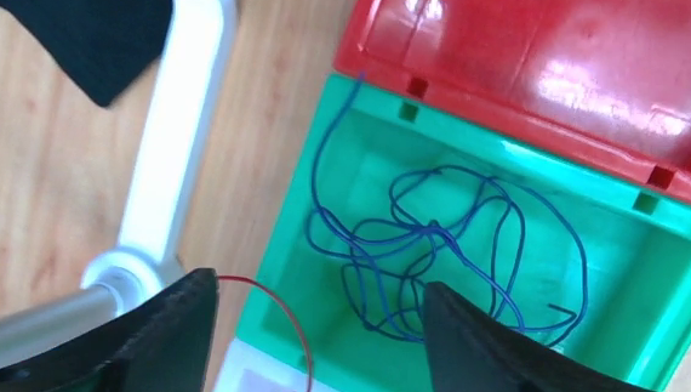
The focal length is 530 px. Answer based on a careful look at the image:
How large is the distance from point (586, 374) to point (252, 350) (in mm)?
166

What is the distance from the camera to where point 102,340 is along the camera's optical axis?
0.090 meters

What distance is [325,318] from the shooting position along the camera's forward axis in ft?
0.802

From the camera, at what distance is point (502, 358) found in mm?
88

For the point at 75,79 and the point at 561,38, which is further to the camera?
the point at 75,79

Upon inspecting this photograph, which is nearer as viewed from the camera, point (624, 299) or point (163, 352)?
point (163, 352)

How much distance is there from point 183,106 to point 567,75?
0.648 ft

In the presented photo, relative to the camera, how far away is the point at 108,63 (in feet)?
1.003

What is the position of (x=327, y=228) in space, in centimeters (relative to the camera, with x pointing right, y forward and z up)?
(-0.8, 23.9, -1.5)

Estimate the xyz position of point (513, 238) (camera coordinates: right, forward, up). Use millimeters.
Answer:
(84, 267, -22)

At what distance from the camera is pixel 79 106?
0.326 m

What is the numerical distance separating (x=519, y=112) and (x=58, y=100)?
284 mm

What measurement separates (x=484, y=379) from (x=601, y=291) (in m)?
0.196

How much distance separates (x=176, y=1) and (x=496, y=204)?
0.646 ft

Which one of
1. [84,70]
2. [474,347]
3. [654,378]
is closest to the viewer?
[474,347]

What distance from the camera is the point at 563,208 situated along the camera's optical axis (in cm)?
25.9

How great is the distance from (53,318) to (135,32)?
16.2cm

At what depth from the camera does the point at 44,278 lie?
345 mm

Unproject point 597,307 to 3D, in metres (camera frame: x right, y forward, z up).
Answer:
(0.123, 0.260, -0.055)

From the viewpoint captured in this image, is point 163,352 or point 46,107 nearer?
point 163,352

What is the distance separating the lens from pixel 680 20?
0.801 feet

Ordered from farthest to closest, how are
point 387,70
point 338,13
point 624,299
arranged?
point 338,13 > point 624,299 > point 387,70

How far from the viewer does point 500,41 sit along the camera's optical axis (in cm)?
26.2
